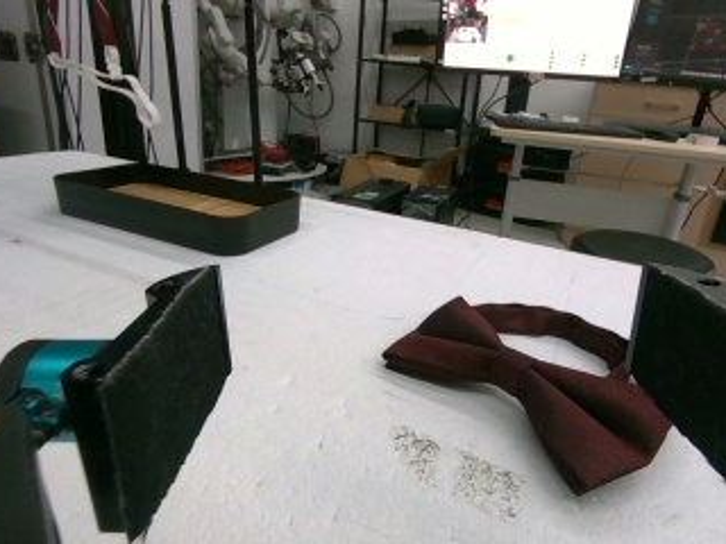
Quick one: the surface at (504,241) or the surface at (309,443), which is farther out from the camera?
surface at (504,241)
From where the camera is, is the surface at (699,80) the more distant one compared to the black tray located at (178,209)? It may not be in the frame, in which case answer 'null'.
yep
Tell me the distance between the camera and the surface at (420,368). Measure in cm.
22.9
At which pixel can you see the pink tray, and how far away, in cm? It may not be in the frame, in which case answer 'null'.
null
